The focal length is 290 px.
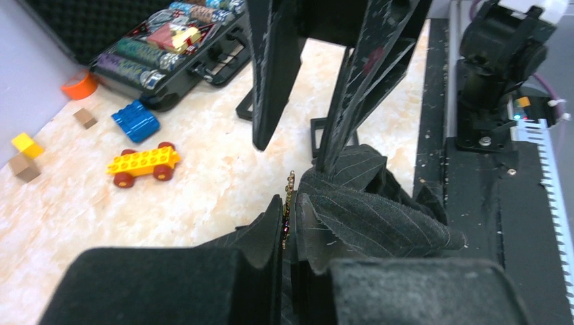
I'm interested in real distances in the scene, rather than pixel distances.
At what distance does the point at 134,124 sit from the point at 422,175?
46.9cm

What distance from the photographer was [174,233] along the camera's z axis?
40.5 centimetres

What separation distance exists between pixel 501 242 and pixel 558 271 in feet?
0.177

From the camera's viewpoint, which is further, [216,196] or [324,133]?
[216,196]

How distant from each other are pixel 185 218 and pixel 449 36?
1.905ft

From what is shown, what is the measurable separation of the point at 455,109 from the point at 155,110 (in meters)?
0.518

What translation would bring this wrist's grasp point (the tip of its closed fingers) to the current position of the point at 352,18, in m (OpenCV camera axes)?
(0.032, -0.094, 0.002)

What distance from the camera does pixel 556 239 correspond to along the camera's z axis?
1.055ft

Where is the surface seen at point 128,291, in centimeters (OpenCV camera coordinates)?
(-1.8, 1.4, 3.1)

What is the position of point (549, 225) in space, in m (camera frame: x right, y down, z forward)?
(0.295, 0.071, 0.331)

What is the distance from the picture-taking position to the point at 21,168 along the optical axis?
49.3 centimetres

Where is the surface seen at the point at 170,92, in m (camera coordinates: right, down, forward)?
(-0.225, -0.130, 0.539)

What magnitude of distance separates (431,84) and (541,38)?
0.182 m

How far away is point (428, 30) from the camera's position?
588 millimetres

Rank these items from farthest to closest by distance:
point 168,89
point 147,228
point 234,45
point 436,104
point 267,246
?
point 234,45, point 168,89, point 436,104, point 147,228, point 267,246

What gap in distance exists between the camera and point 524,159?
0.383m

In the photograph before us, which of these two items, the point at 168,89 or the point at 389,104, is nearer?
the point at 389,104

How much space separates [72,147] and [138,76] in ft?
0.598

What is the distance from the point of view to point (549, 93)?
0.436m

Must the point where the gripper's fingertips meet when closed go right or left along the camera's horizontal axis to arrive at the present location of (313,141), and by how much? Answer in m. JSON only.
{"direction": "right", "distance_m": 0.033}

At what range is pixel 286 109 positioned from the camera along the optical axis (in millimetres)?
513

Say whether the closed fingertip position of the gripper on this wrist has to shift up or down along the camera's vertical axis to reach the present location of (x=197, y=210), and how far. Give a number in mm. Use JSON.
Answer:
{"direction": "down", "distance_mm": 50}

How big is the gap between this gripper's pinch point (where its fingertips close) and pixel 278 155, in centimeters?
30.9

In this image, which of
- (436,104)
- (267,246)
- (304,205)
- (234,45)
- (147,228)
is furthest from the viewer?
(234,45)

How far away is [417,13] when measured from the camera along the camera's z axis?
129 mm

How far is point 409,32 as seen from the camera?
0.455 feet
